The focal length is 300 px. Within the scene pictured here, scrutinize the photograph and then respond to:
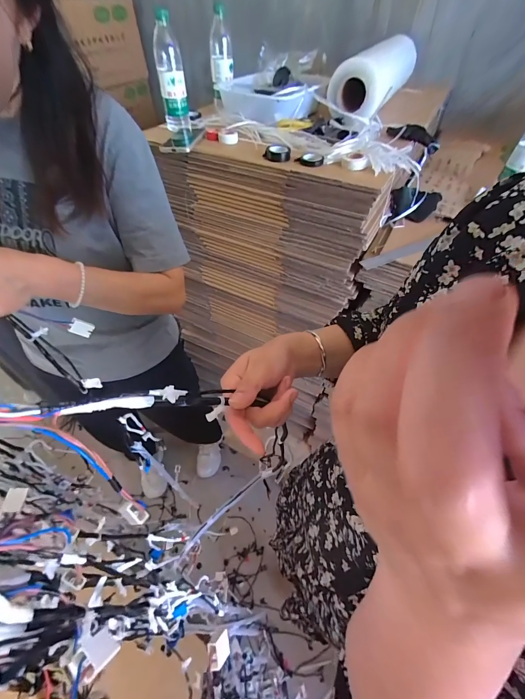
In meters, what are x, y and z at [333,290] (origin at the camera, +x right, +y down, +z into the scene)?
(0.186, -0.157, 0.787)

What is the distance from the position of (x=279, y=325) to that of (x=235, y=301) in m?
0.17

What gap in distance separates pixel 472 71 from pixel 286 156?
0.80 metres

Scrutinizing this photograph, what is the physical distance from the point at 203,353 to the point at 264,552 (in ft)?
2.81

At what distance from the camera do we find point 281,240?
2.542 ft

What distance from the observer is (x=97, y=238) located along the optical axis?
468 mm

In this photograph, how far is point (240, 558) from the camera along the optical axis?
3.800 feet

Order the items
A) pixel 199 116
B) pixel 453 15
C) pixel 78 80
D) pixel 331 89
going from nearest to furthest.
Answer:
pixel 78 80
pixel 331 89
pixel 199 116
pixel 453 15

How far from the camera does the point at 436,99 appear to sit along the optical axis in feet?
3.20

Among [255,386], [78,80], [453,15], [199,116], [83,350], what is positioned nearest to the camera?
[255,386]

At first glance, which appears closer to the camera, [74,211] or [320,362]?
[320,362]

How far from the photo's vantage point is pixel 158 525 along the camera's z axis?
1.19 metres

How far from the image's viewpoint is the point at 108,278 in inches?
18.06

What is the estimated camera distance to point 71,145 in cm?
39.6

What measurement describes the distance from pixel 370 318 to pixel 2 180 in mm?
559

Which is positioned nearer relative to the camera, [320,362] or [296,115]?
[320,362]

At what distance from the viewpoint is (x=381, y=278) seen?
70.4cm

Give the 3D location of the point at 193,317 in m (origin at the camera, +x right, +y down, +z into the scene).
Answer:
(-0.281, -0.133, 1.213)

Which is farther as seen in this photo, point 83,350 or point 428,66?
point 428,66

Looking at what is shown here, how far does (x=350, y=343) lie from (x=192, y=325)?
0.95 meters

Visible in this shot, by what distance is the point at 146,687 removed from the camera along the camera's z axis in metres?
0.93

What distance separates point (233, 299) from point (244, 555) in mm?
994

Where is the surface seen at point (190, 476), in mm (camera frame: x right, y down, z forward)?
(-322, 569, 1332)
